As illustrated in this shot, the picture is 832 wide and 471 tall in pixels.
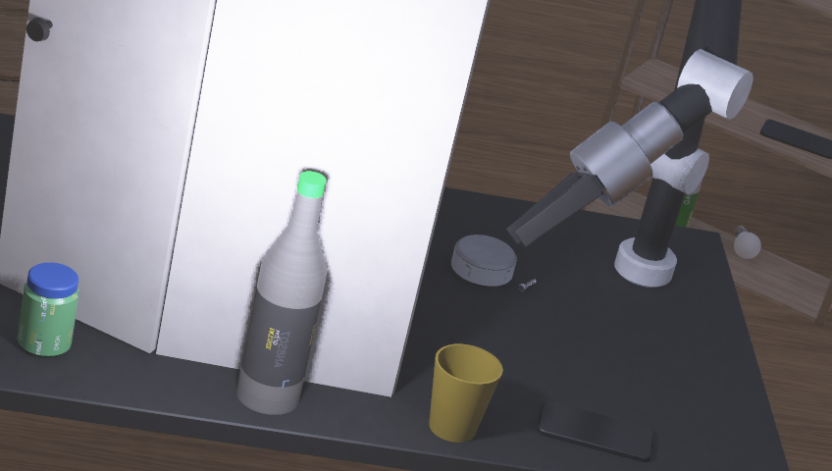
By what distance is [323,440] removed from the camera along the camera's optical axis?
249.5cm

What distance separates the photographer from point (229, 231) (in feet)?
8.137

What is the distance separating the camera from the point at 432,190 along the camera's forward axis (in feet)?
8.031

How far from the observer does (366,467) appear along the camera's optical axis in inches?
140.53

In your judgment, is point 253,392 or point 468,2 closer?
point 468,2

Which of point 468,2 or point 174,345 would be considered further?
point 174,345

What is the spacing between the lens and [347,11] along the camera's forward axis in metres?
2.338

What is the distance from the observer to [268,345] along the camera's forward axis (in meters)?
2.463

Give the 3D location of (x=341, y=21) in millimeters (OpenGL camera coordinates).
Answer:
(-81, 235, -2344)

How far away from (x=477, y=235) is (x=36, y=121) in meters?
0.675

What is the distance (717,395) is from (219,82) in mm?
799

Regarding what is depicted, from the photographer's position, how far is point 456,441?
253.7cm

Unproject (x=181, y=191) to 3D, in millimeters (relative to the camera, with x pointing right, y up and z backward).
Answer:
(-270, 50, -2459)

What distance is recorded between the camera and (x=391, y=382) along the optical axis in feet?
8.469

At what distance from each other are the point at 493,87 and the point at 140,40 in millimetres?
2576

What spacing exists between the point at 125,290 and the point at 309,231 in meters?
0.269
